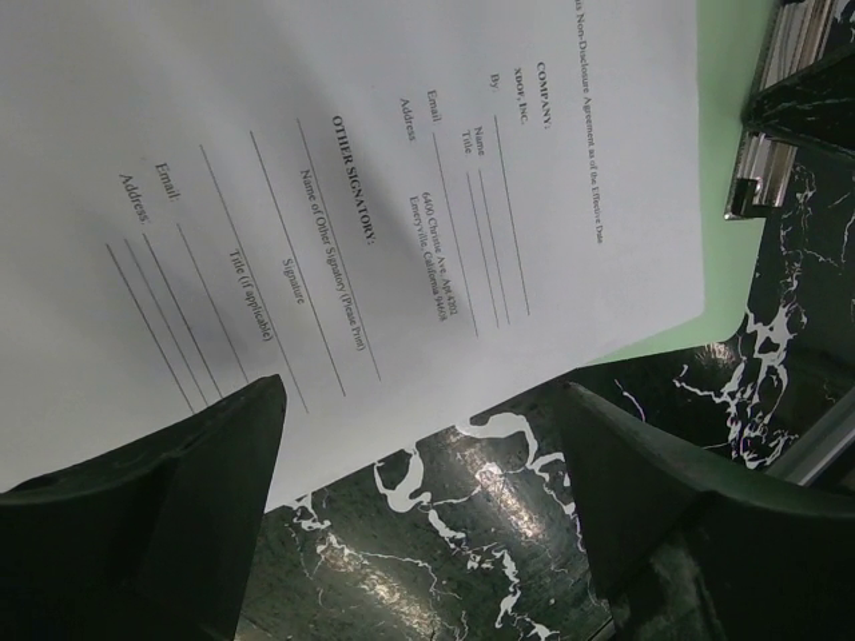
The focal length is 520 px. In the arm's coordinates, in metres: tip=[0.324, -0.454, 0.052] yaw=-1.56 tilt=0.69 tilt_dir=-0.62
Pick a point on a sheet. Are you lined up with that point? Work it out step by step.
Sheet: pixel (401, 160)
Going straight down, the gripper lands at: (381, 353)
Error right in the image ≈ 0.007 m
Error up in the image ≈ 0.063 m
Image right, in the arm's axes = (cos(yaw), sin(yaw)) = (cos(-1.56), sin(-1.56)) = (0.011, -1.000)
Image up, in the arm's axes = (-sin(yaw), cos(yaw)) = (1.000, 0.011)
Move = error right · image right + error up · image up = 0.007 · (0.011, -1.000) + 0.063 · (1.000, 0.011) = (0.063, -0.006) m
Target = tip + move = (0.324, -0.454) + (0.063, -0.006) = (0.387, -0.460) m
Distance to move = √(0.063² + (-0.006)²) = 0.063 m
Lined up (within 0.02 m)? 0.063 ≥ 0.02, so no
